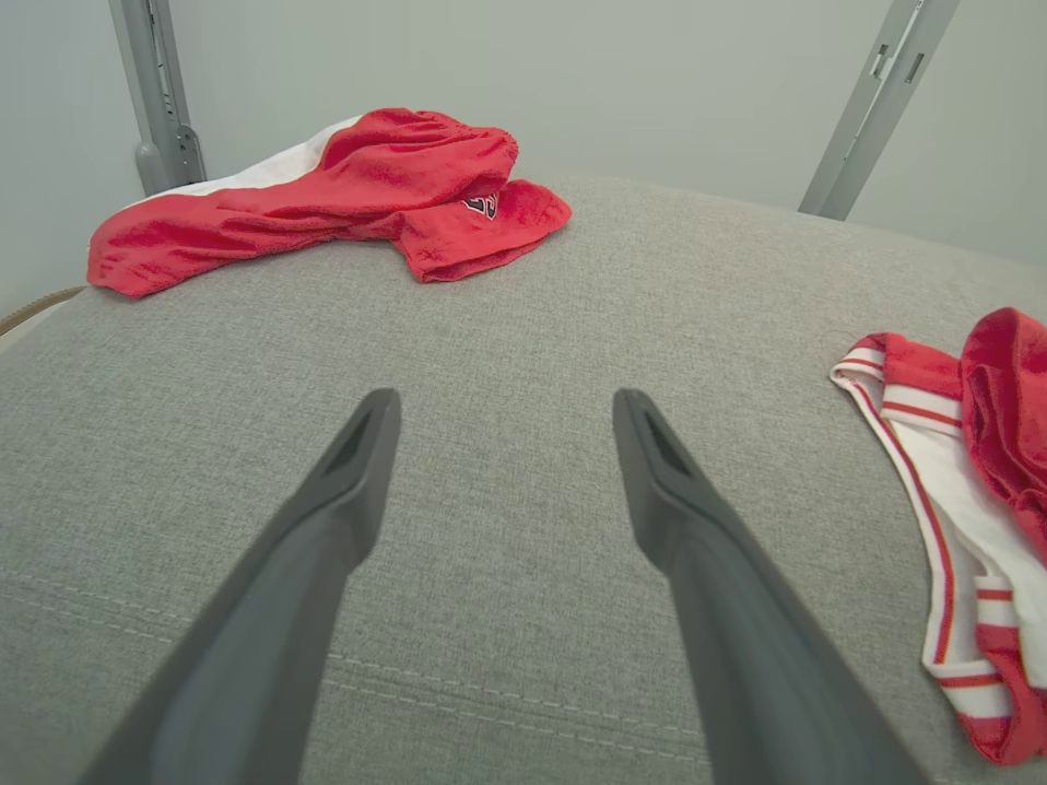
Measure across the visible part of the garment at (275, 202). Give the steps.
Real size ≈ 27.8 cm
Edge pixels: (122, 210), (546, 188)
Apparent size = √((546 - 122)² + (210 - 188)²) = 425 px
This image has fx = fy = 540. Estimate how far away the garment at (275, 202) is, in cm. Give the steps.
Depth = focal length · real size / apparent size = 540 · 27.8 / 425 = 35.3 cm
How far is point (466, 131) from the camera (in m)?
0.369
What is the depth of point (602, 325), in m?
0.288
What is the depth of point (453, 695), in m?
0.176
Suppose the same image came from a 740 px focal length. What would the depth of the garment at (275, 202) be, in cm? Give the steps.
Depth = focal length · real size / apparent size = 740 · 27.8 / 425 = 48.4 cm
